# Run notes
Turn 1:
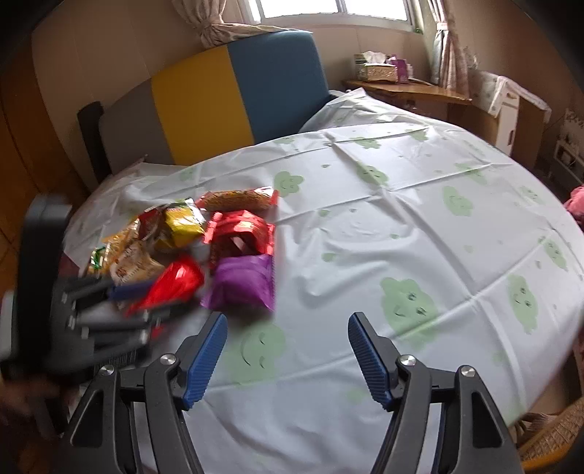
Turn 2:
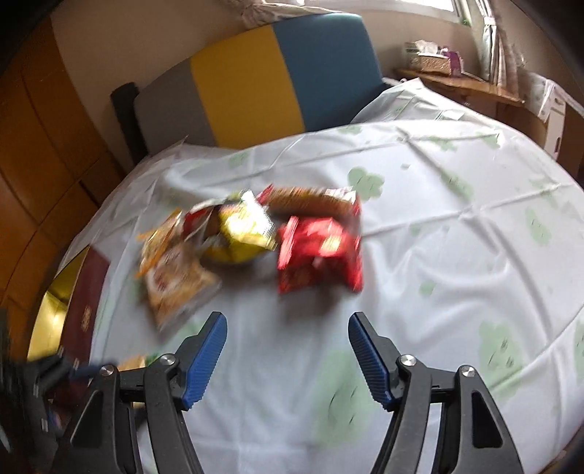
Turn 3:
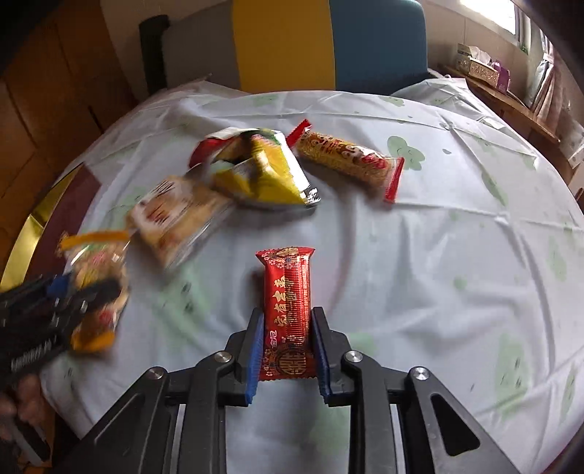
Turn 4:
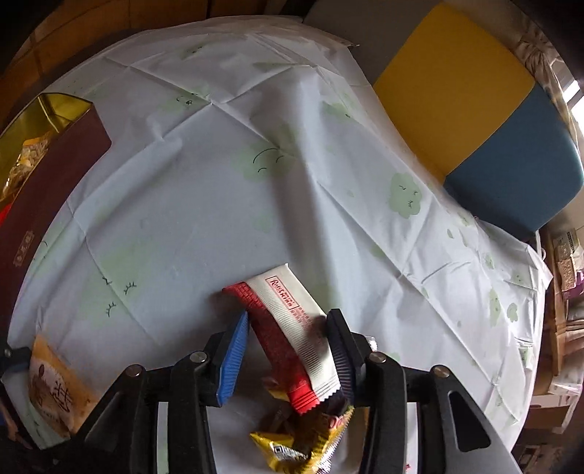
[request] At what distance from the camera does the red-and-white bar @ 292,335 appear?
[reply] That's 4.4 in.
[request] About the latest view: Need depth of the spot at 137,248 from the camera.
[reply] Approximately 5.1 in.
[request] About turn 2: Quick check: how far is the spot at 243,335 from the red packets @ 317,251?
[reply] The distance is about 3.5 in.
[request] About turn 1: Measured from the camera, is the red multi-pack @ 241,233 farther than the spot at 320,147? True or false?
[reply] False.
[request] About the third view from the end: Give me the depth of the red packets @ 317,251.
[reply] Estimated at 6.3 in.
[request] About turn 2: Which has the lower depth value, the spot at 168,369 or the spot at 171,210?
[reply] Should be the spot at 168,369.
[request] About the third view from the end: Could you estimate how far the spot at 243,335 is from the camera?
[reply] Maybe 6.6 in.
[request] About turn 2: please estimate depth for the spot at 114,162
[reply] The depth is 43.5 in.
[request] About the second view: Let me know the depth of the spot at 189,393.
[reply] Estimated at 2.4 in.
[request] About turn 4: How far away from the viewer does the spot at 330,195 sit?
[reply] Approximately 6.6 in.
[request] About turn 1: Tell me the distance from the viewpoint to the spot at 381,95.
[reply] The spot at 381,95 sits about 26.1 in away.
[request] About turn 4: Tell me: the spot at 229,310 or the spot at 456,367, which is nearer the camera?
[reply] The spot at 229,310 is nearer.
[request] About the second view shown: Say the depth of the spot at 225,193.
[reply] It's about 12.0 in away.
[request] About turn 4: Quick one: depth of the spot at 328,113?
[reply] The spot at 328,113 sits about 8.5 in away.
